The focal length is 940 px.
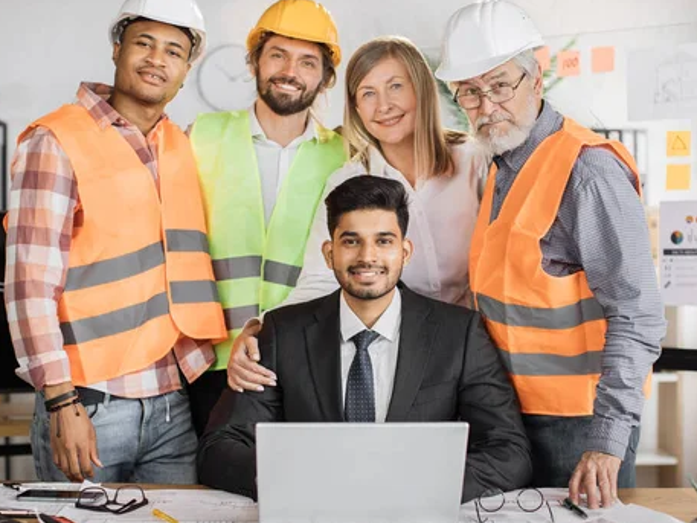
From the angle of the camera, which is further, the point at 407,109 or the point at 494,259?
the point at 407,109

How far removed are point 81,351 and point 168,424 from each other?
0.31m

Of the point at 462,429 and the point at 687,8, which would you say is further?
the point at 687,8

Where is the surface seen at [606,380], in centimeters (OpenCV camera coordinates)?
(56, 26, 203)

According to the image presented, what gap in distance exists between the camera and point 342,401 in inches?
87.1

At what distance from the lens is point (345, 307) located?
2327mm

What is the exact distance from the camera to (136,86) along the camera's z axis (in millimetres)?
2532

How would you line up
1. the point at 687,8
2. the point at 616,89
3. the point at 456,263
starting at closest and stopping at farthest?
1. the point at 456,263
2. the point at 616,89
3. the point at 687,8

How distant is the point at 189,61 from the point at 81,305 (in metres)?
0.77

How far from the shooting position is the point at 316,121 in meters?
2.92

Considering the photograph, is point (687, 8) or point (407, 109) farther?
point (687, 8)

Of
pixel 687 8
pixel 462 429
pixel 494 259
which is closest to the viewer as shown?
pixel 462 429

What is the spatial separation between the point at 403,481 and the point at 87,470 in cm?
106

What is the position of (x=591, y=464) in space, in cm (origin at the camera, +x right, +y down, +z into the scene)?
(48, 40, 186)

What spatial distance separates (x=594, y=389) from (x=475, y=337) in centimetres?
31

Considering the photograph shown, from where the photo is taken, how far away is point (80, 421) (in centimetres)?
230

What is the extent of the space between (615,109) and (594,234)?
4.78ft

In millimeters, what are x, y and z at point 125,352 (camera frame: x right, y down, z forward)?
(-573, 236, 2430)

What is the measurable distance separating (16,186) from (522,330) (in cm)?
131

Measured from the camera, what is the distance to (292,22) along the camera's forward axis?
2.76 m

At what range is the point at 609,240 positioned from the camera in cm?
211

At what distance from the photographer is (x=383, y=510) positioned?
62.8 inches

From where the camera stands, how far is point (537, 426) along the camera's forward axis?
228 cm
